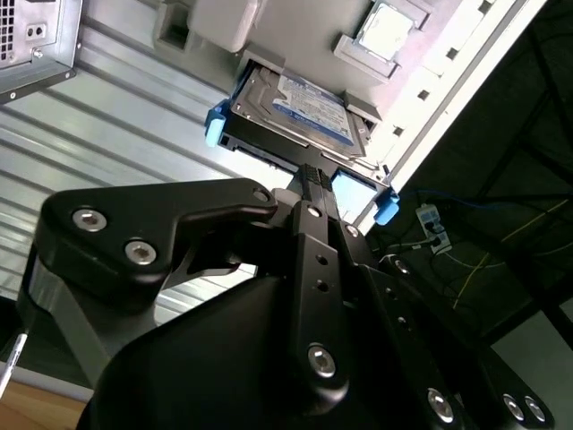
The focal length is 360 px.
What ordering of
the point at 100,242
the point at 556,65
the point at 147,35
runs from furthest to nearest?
the point at 556,65, the point at 147,35, the point at 100,242

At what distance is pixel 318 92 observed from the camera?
295 millimetres

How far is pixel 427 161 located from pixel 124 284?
4.288 ft

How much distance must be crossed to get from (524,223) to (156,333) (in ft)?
5.230

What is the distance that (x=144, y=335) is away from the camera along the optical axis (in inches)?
2.47

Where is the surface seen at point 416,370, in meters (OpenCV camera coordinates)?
(0.027, 0.033, 0.073)

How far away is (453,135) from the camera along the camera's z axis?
1.184 m

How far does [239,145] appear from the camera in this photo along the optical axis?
197 millimetres

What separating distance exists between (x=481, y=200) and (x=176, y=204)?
1290 mm

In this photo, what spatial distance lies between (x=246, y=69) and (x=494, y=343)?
1.885 m

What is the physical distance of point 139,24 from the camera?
12.10 inches

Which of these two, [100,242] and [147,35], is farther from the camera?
[147,35]

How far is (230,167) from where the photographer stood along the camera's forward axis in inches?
14.92

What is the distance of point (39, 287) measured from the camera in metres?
0.076

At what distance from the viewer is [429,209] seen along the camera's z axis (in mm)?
1332

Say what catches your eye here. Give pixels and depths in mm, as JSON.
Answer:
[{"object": "disk", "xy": [292, 112], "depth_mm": 225}, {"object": "ribbed table", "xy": [115, 116], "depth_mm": 354}, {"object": "grey holder", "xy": [305, 40], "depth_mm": 300}]

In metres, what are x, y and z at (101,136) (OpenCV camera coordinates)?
(-0.191, -0.080, 0.366)

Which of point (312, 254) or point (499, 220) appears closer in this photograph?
point (312, 254)
